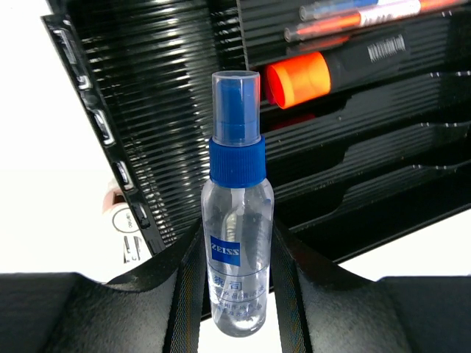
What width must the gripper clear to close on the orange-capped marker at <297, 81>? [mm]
Approx. 27 mm

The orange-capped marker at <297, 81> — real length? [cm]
Approx. 4.1 cm

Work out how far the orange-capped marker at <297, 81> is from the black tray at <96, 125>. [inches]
Approx. 4.4 in

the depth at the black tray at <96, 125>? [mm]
Approx. 135 mm

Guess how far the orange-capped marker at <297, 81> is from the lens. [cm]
Approx. 16.9 cm

